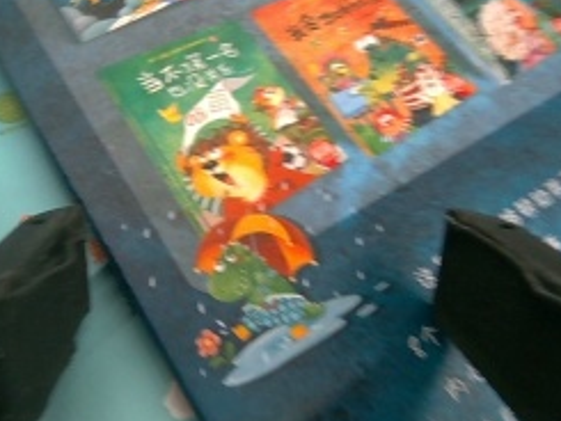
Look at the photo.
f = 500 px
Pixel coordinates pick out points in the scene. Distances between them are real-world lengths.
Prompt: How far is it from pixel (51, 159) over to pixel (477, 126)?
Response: The distance of pixel (51, 159) from pixel (477, 126) is about 106 mm.

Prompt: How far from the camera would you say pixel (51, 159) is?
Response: The distance from the camera to pixel (51, 159) is 112 mm.

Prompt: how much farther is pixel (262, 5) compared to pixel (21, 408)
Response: Depth-wise, pixel (262, 5) exceeds pixel (21, 408) by 78 mm.

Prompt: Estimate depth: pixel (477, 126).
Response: From where the picture was taken, pixel (477, 126) is about 134 mm away.

